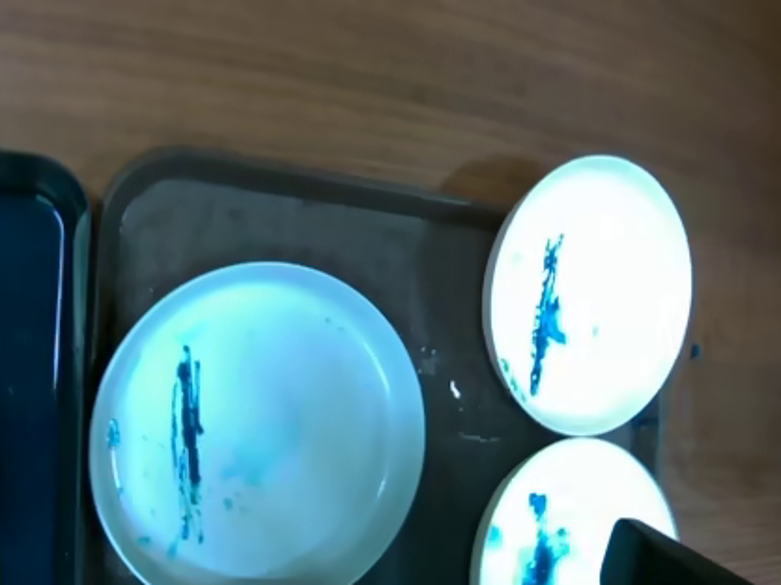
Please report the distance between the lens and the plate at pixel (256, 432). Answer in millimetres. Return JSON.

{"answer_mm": 334}

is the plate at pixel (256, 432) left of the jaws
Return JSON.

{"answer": true}

